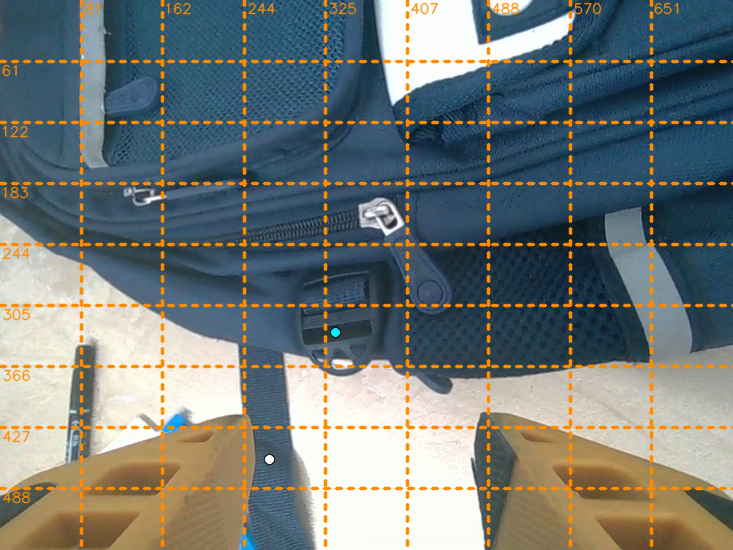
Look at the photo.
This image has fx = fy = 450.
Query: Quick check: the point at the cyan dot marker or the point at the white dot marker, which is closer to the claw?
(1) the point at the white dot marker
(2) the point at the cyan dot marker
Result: 2
